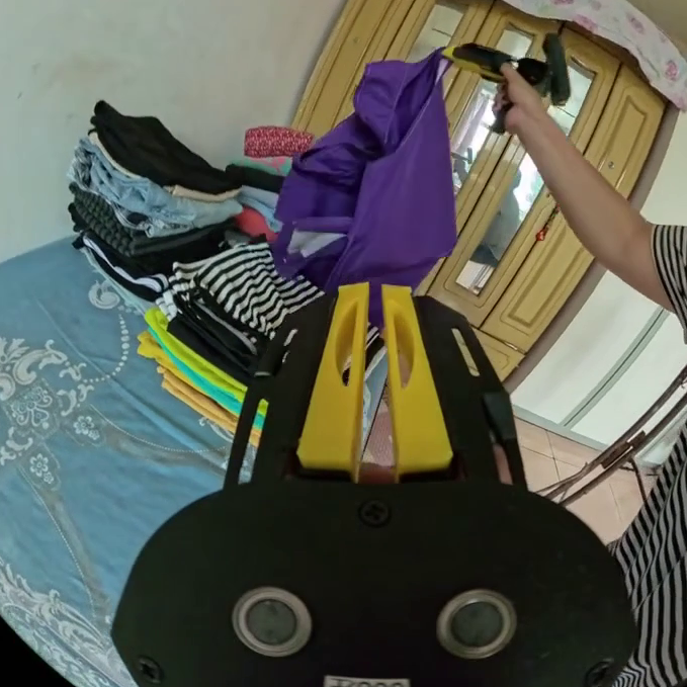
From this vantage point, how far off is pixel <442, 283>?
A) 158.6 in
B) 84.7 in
B
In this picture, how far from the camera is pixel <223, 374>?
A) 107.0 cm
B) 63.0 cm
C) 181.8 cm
B
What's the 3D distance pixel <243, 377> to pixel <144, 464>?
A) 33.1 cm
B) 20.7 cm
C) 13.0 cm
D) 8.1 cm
A
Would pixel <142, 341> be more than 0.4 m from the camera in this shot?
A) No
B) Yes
B
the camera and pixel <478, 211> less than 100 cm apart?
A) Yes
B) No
B
